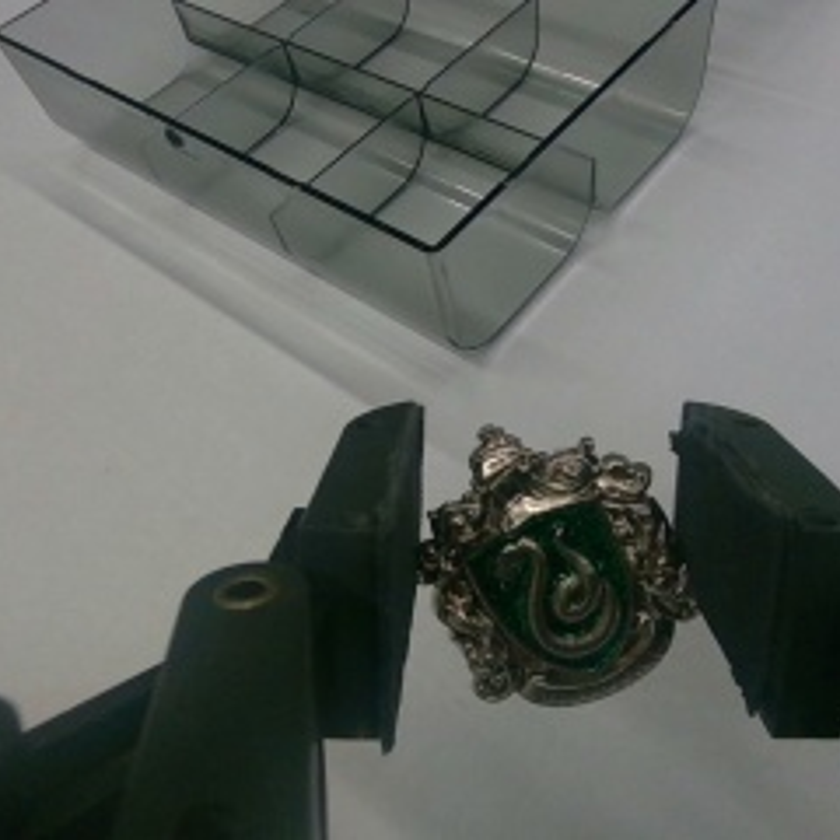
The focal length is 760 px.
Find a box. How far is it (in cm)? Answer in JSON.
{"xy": [372, 124], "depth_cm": 24.1}
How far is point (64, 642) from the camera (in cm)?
17.0
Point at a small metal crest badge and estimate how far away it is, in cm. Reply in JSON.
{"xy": [554, 575], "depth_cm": 9.2}
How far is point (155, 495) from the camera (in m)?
0.188
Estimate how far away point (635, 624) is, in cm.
9.3
